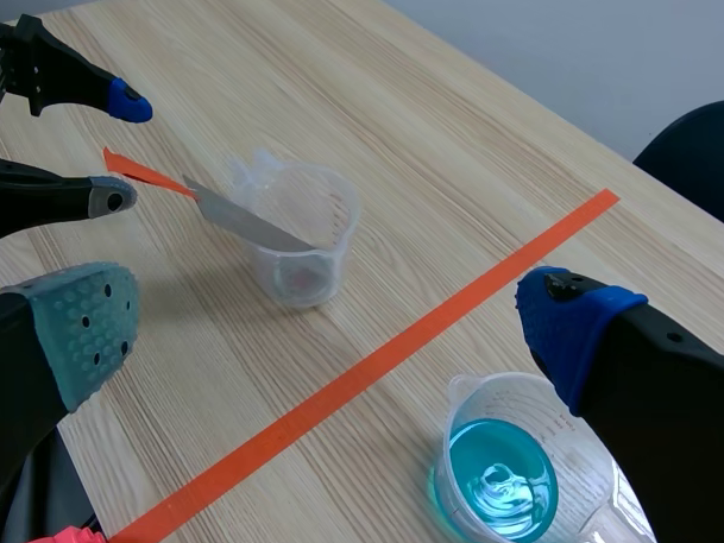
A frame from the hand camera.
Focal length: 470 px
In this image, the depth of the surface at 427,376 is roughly 0.36 metres.
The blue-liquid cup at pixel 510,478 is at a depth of 0.29 metres.
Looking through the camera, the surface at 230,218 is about 0.32 metres away.
